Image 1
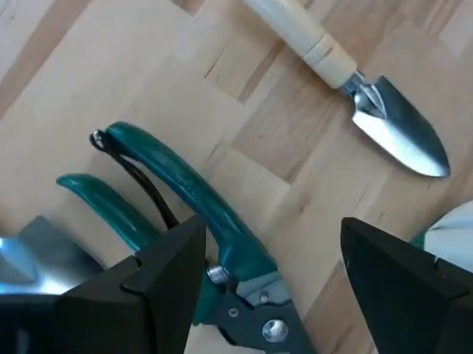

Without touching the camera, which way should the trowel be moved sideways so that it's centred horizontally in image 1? Left
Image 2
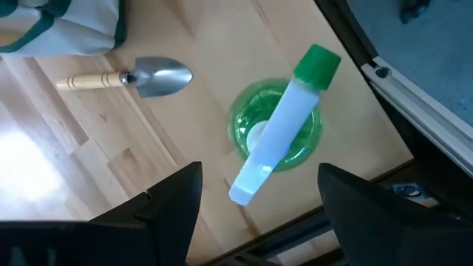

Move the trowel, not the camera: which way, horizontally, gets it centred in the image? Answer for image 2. Right
